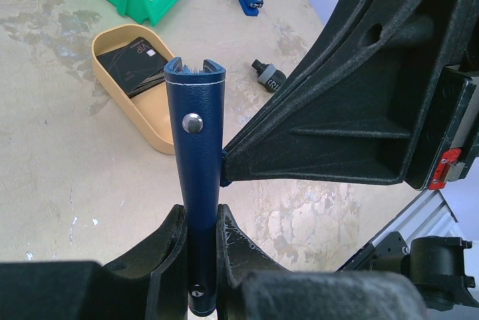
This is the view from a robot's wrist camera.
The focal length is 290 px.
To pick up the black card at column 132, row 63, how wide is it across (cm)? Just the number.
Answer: 5.6
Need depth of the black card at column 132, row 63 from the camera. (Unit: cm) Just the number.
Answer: 39.3
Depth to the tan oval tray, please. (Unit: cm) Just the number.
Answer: 40.7
